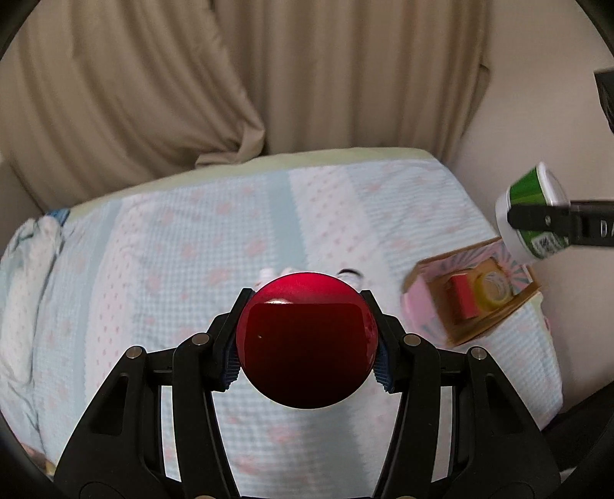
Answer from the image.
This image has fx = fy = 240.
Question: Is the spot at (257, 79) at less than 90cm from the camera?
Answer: yes

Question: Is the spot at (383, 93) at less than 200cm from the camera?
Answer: yes

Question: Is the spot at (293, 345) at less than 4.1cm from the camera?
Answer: no

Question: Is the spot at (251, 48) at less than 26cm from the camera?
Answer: no

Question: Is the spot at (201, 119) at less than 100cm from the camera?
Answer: yes

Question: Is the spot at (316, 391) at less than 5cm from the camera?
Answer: no

